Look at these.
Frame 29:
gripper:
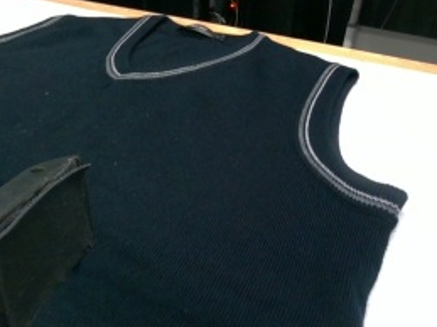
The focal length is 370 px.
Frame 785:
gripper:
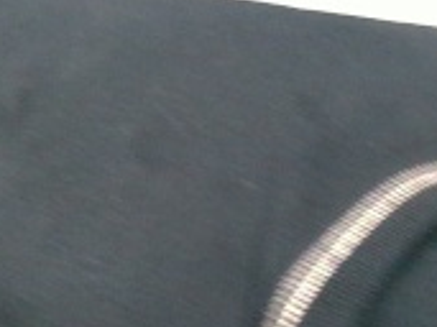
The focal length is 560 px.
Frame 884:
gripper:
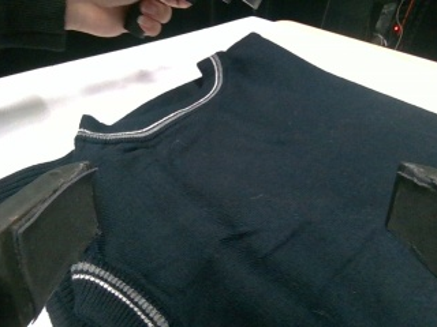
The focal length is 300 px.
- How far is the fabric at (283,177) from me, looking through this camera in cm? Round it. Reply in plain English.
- 22 centimeters or so.
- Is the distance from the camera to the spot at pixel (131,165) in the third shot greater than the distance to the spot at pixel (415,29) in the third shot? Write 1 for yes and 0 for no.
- 0
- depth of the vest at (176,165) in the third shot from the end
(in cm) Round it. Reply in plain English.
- Approximately 23 centimeters.
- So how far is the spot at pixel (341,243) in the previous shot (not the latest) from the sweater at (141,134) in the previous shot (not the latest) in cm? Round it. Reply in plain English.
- approx 10 centimeters
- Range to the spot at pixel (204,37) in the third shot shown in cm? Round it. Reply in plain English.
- About 47 centimeters.
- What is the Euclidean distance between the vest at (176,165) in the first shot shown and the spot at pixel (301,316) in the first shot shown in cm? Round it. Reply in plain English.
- Looks like 12 centimeters.
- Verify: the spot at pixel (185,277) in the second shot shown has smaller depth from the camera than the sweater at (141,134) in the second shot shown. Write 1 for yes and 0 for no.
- 1
